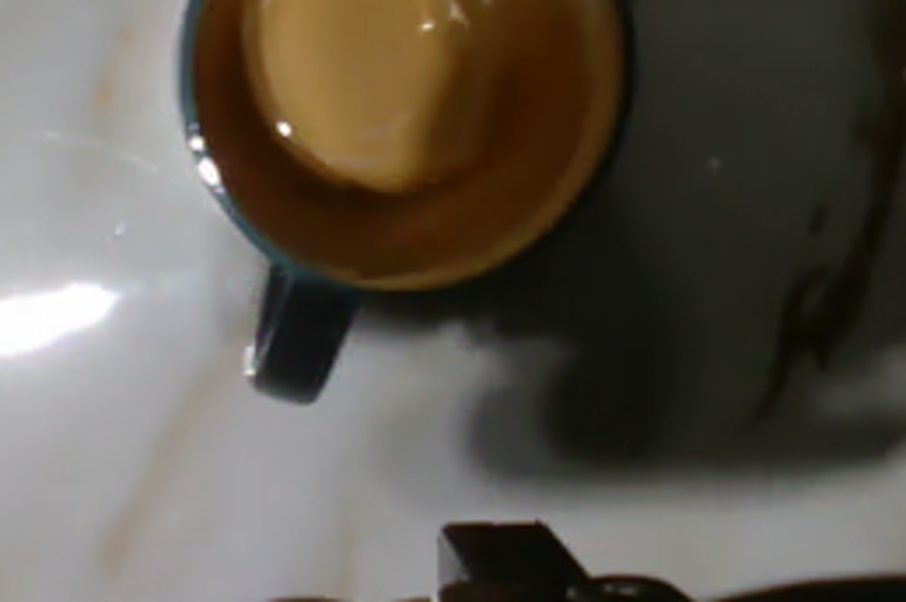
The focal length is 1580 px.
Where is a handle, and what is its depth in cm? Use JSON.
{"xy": [302, 302], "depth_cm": 29.7}
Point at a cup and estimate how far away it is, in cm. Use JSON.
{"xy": [404, 29], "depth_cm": 37.9}
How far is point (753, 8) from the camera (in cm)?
38.3
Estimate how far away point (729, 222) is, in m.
0.39
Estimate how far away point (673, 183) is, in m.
0.39
